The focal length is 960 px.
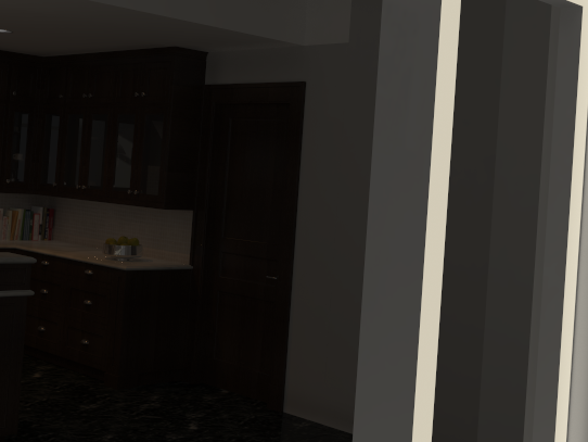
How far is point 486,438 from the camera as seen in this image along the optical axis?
436 cm

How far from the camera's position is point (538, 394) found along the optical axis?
95.9 inches

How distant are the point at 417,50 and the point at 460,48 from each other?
158 inches

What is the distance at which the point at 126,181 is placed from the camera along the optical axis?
25.6 ft

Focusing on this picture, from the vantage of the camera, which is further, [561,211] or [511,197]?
[511,197]

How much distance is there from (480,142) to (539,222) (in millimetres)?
3136

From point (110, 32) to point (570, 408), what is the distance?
5.15 meters

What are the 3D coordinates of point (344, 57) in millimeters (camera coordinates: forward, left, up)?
(6477, -345, 1118)

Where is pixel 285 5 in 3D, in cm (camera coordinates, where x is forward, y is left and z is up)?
(661, 6, 150)

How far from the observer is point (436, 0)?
1.85m

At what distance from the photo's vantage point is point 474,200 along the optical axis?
5674mm

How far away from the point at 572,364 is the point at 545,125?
2.10ft

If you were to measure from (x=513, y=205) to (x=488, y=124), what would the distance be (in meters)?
1.44

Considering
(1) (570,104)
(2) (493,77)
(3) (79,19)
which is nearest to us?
(1) (570,104)

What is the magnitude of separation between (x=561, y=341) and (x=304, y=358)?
4.40m

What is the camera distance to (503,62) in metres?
4.31

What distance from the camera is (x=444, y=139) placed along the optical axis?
1879 millimetres

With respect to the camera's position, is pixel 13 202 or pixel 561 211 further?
pixel 13 202

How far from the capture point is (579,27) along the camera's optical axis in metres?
2.36

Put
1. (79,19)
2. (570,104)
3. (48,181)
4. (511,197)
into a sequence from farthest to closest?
(48,181) → (79,19) → (511,197) → (570,104)

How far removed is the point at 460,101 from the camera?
5.76 metres

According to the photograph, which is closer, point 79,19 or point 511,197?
point 511,197

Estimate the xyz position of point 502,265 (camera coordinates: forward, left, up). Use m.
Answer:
(4.31, -0.95, -0.20)
